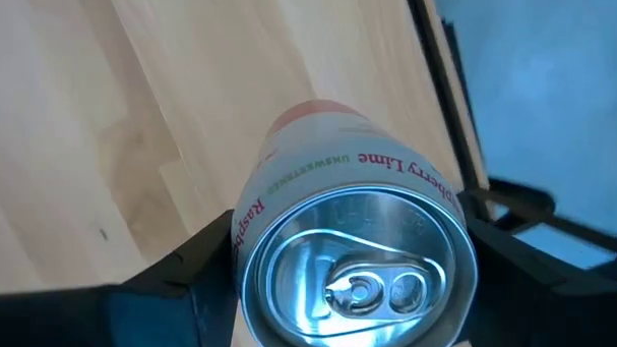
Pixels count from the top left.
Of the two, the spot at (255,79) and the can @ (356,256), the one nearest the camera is the can @ (356,256).
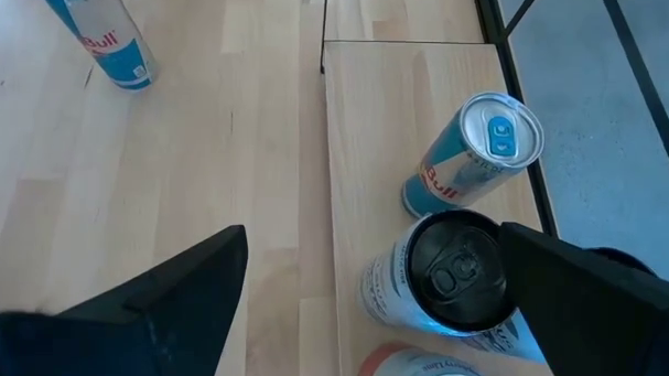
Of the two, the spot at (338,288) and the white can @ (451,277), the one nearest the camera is the white can @ (451,277).
